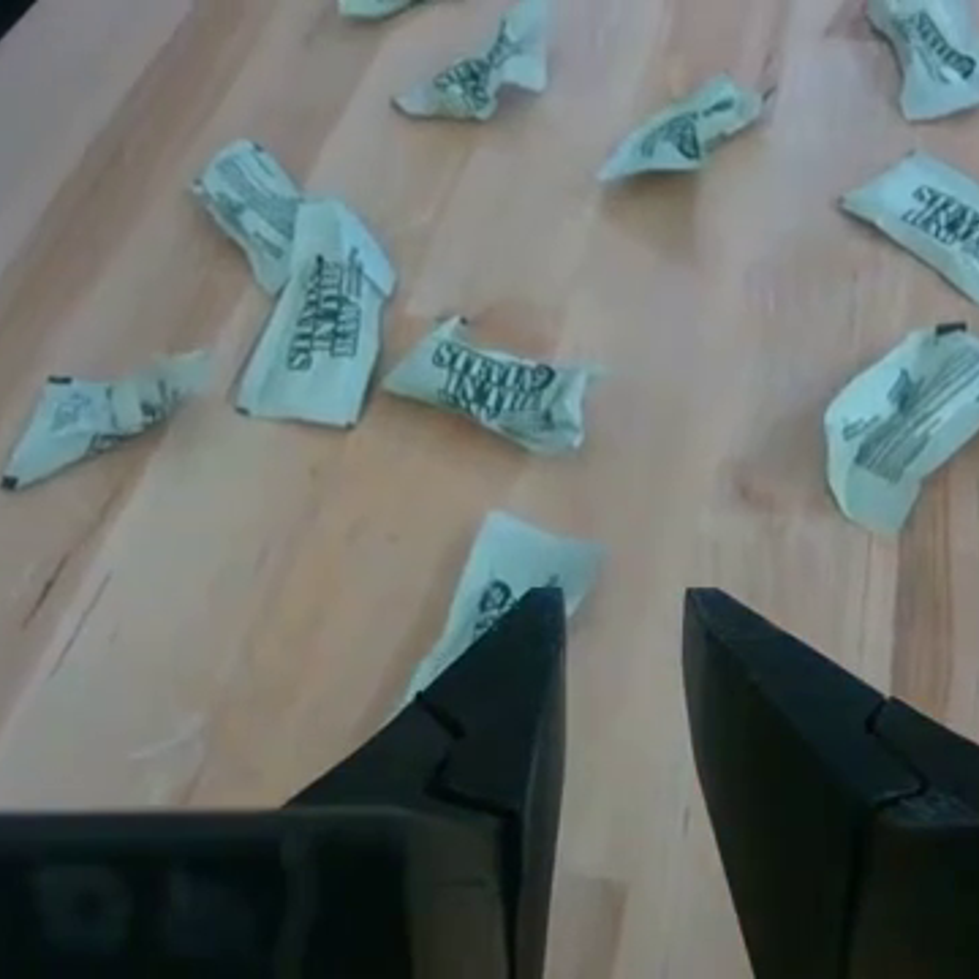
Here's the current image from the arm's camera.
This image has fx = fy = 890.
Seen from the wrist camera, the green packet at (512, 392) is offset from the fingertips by 2.2 centimeters left.
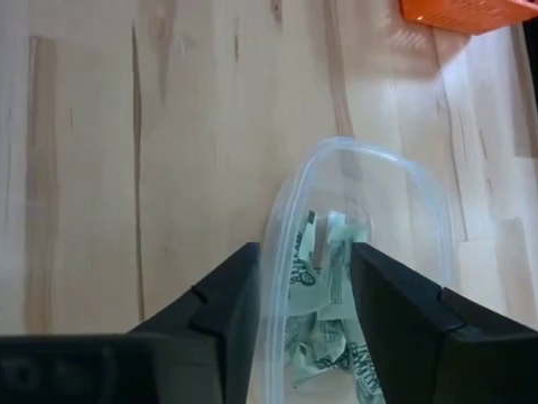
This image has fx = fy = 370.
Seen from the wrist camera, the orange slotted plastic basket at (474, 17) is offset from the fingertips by 13.5 centimeters right.
